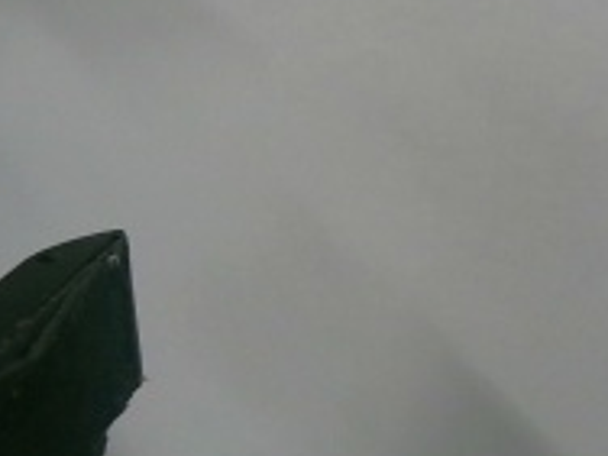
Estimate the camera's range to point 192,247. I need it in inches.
It's about 7.2 inches away.
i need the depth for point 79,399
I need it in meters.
It's 0.080 meters away.
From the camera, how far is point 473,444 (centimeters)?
The camera is 15.2 centimeters from point 473,444.
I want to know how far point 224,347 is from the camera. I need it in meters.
Around 0.170 meters.
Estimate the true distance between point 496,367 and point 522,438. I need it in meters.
Around 0.017 meters.
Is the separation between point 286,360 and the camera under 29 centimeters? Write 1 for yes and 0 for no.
1
